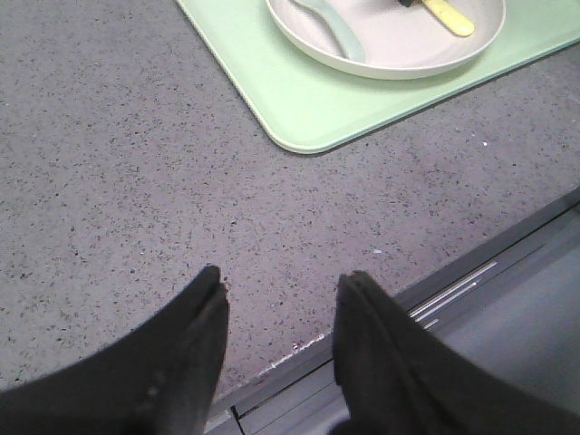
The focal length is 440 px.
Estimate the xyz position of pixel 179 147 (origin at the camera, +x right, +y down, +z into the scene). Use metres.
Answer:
(-0.086, -0.039, 0.346)

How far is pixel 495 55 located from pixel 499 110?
0.07m

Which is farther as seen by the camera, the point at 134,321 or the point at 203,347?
the point at 134,321

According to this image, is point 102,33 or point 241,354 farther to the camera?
point 102,33

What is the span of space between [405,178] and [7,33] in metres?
0.38

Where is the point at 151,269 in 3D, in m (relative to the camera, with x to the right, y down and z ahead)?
(-0.091, 0.047, 0.291)

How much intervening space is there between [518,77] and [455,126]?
91mm

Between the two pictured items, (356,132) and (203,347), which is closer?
(203,347)

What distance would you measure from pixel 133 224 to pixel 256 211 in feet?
0.28

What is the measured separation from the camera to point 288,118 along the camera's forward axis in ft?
1.19

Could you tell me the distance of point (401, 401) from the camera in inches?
3.04

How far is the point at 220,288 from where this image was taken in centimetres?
10.7

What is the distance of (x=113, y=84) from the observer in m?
0.38

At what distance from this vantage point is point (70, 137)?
1.142 feet

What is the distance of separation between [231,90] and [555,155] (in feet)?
0.88

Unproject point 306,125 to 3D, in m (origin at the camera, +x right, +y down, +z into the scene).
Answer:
(0.013, -0.058, 0.359)

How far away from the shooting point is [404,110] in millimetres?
364

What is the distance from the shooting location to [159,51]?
15.93 inches

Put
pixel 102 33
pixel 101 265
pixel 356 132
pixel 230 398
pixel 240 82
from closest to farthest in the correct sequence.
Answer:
pixel 230 398, pixel 101 265, pixel 356 132, pixel 240 82, pixel 102 33

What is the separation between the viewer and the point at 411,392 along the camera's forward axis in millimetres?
73

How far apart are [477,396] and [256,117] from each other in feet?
1.04

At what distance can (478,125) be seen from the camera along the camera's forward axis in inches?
14.53

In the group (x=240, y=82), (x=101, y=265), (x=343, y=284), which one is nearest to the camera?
(x=343, y=284)
